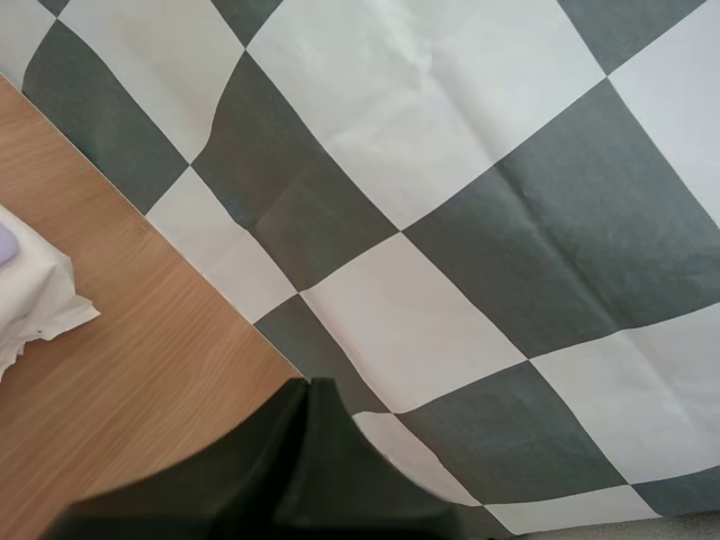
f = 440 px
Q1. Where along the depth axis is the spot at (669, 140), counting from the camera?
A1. approx. 9.8 in

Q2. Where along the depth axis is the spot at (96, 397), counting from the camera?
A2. approx. 13.5 in

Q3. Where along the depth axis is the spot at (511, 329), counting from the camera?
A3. approx. 13.5 in

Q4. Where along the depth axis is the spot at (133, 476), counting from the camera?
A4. approx. 13.3 in

